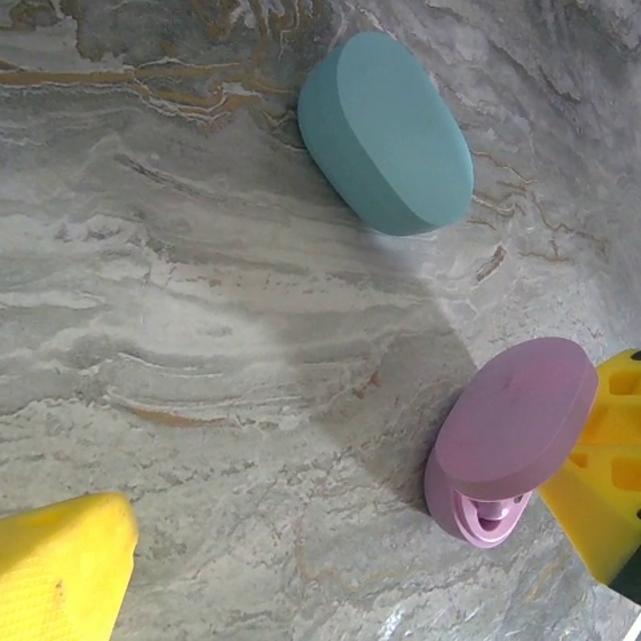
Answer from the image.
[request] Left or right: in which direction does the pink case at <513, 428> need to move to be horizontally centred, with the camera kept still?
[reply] left
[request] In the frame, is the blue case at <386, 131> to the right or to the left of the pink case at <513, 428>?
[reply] left
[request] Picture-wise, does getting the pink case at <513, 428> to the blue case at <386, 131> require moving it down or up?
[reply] up
